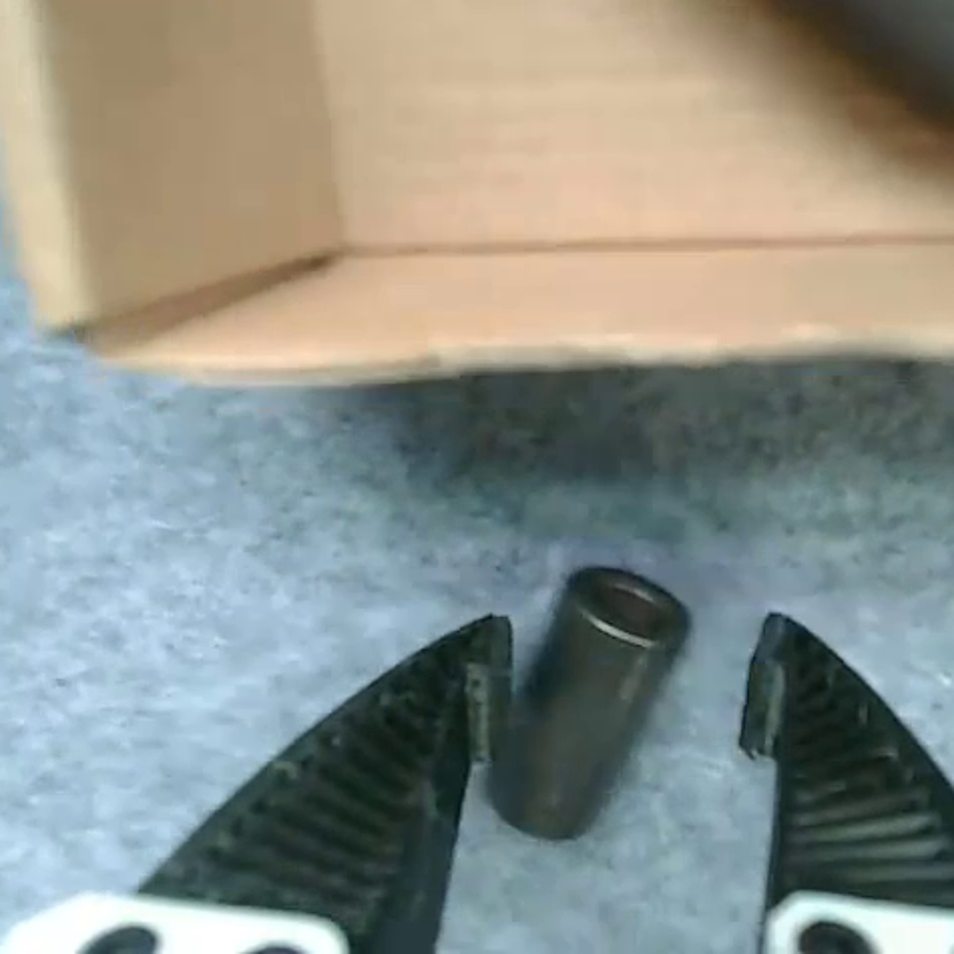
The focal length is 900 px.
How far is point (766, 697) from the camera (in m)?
0.11
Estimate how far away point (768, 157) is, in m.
0.10
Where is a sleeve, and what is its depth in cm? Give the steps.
Location: (587, 693)
Endpoints: (522, 831), (643, 577)
Apparent size = √((643 − 522)² + (831 − 577)²) = 281 px
True size ≈ 3.7 cm
Depth = focal length × true size ÷ apparent size = 900 × 3.7 ÷ 281 = 11.9 cm
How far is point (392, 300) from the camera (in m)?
0.08
